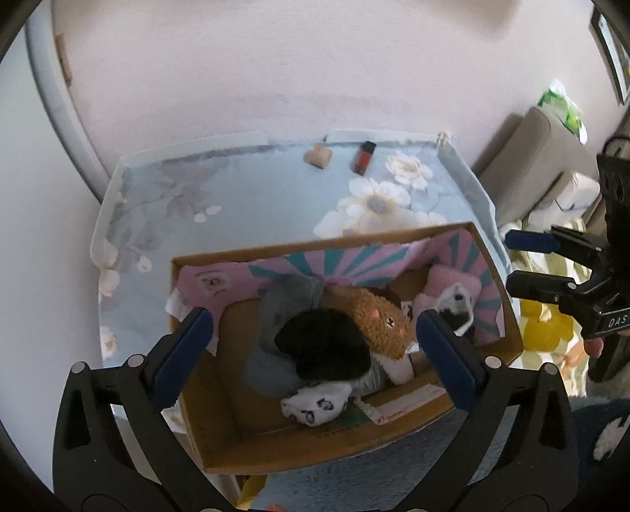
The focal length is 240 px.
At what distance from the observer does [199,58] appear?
21.3 centimetres

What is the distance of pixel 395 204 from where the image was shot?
39.0cm

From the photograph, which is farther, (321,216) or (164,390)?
(321,216)

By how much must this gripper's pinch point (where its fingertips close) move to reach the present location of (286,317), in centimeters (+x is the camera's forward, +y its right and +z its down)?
(9.2, -2.6, 2.9)

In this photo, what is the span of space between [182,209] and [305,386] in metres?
0.311

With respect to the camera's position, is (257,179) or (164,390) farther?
(257,179)

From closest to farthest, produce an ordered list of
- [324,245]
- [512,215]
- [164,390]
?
[164,390], [324,245], [512,215]

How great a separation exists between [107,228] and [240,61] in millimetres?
338

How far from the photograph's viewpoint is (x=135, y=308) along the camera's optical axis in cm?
26.4

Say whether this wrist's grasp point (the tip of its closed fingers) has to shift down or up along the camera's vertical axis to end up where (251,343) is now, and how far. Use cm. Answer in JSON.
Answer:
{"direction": "down", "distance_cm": 7.1}

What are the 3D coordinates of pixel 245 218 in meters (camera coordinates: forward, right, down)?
(0.345, -0.103, -0.047)

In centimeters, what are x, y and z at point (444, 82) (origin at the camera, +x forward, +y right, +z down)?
(31.0, 23.1, -29.9)

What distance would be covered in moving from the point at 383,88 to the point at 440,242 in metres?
0.261

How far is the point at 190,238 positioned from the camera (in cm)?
32.1

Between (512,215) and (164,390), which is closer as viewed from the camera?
(164,390)

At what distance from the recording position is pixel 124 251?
30.2 cm

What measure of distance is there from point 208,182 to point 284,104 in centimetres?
17.6

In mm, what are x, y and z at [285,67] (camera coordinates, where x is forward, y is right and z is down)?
(259, -40, -248)

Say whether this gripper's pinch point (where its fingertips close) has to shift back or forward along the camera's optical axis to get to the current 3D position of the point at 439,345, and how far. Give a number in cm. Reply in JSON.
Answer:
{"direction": "back", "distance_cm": 4.7}

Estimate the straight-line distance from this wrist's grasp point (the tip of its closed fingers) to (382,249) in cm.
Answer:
12.7

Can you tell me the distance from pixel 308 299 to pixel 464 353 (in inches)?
6.64

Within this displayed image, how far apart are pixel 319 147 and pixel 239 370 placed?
0.352 m

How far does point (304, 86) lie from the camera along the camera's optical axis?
29.0cm

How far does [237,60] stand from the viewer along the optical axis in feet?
0.763

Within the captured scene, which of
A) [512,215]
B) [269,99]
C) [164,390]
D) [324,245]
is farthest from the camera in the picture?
[512,215]

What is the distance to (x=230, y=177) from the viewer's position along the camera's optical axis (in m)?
0.374

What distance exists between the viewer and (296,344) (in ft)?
0.645
